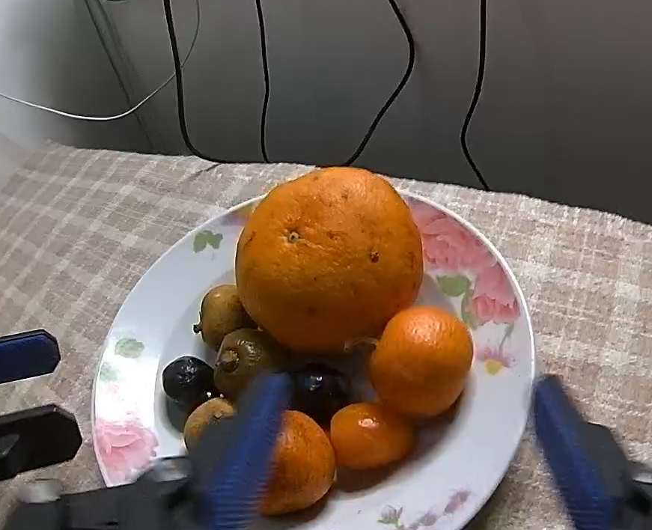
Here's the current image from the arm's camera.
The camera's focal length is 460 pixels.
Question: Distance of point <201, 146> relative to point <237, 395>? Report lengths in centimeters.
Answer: 45.6

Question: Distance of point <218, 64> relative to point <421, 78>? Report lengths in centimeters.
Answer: 22.2

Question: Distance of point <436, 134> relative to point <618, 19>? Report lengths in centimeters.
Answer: 18.6

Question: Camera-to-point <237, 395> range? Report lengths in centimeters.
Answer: 16.6

